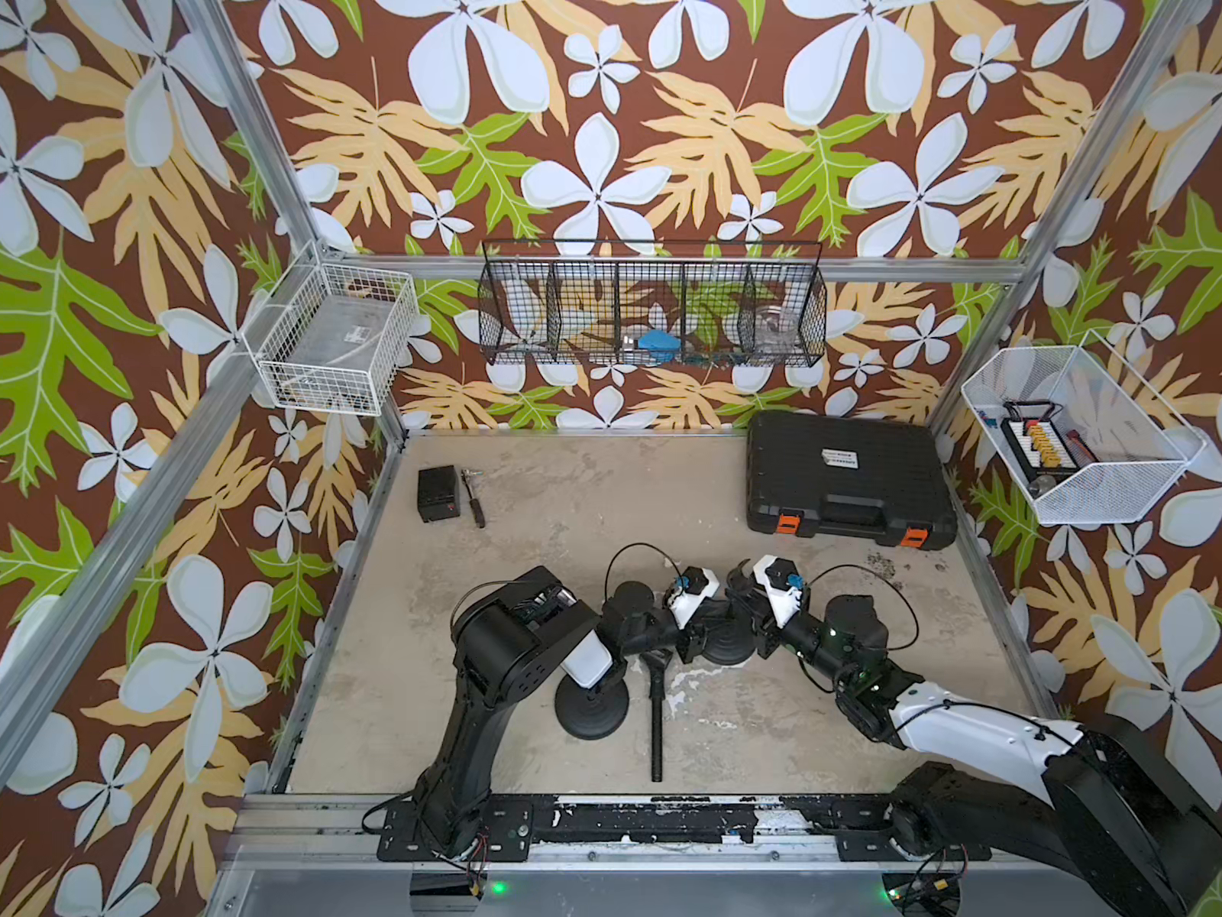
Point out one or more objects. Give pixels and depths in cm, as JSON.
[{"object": "small black box", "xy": [438, 494], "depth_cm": 107.7}, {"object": "black plastic tool case", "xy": [838, 471], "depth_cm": 107.6}, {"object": "small ratchet screwdriver", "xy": [467, 475], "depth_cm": 113.5}]
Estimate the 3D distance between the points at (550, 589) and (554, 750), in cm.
34.6
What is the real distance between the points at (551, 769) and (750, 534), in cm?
53.0
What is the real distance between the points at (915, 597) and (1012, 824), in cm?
48.7
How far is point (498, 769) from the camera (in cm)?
80.8
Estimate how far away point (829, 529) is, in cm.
101.9
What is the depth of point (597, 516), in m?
1.096
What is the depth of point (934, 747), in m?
0.588
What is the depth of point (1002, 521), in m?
1.044
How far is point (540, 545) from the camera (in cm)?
105.4
